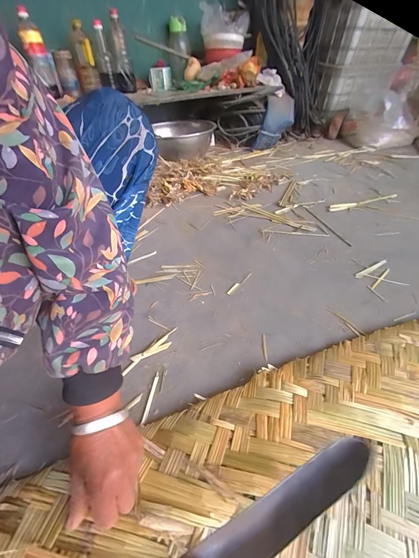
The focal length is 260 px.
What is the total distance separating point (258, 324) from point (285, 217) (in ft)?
1.58

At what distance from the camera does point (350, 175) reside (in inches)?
48.69

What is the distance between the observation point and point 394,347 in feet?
1.56

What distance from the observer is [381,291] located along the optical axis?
2.029 ft

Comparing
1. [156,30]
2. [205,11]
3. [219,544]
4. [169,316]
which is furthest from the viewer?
[156,30]

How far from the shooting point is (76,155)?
23.0 centimetres

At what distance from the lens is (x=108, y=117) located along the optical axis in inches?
12.28

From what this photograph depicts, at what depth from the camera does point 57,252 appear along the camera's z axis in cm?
22.8

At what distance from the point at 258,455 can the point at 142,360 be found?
9.69 inches

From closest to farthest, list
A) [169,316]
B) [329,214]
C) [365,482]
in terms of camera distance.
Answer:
[365,482]
[169,316]
[329,214]

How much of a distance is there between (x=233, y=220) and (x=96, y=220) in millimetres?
639

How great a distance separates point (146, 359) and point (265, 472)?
0.26 meters

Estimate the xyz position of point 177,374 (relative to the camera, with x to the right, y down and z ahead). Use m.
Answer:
(-0.057, 0.169, 0.456)

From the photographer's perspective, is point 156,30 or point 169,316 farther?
point 156,30

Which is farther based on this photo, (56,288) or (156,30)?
(156,30)

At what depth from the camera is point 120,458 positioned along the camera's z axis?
0.987 ft

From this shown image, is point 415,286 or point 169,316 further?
point 415,286

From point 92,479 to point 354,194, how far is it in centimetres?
117.9

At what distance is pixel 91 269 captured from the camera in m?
0.26

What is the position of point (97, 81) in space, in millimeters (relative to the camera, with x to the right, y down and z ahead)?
(-507, -894, 1173)

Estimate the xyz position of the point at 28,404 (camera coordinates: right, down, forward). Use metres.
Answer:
(-0.293, 0.202, 0.418)

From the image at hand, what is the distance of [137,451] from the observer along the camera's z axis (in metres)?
0.32

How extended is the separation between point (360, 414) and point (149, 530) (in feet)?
1.05
